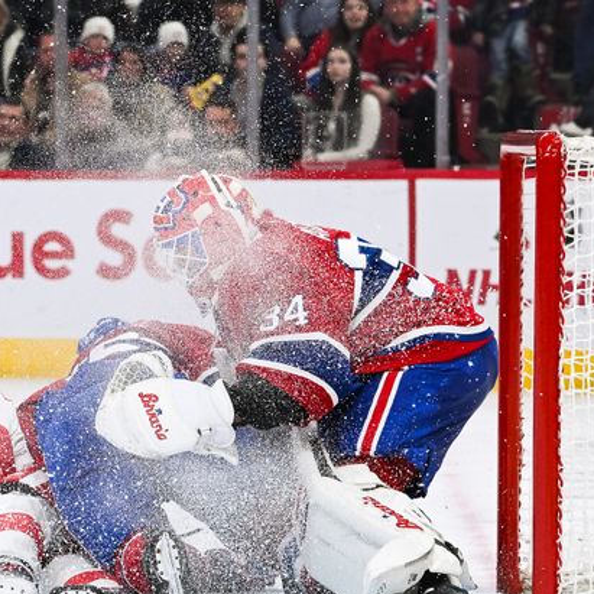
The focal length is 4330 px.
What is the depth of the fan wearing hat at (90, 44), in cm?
1750.0
